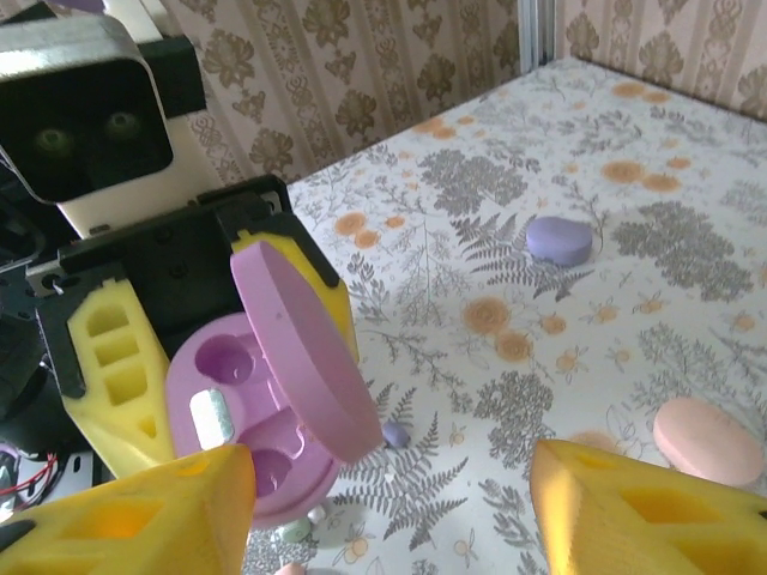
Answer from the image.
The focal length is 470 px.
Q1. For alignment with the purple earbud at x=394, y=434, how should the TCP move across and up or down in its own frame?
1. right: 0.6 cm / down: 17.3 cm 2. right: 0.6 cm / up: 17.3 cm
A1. 1

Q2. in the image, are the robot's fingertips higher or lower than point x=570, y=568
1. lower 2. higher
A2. 2

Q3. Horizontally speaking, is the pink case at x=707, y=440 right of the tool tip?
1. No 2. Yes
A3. 2

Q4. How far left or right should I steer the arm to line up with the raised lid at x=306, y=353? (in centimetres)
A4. Left: 1.8 cm.

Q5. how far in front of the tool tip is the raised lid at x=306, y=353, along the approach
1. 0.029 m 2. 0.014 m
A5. 2

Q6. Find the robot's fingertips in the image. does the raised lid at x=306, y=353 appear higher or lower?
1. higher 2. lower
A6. 1

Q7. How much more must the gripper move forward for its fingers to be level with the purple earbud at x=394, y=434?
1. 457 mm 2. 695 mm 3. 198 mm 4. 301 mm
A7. 3

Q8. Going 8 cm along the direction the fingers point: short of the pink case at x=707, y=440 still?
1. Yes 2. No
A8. 1

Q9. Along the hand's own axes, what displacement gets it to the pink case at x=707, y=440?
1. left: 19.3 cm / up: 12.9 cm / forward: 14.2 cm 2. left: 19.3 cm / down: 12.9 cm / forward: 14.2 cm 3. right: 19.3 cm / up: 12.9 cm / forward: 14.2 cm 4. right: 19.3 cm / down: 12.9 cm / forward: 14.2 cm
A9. 4

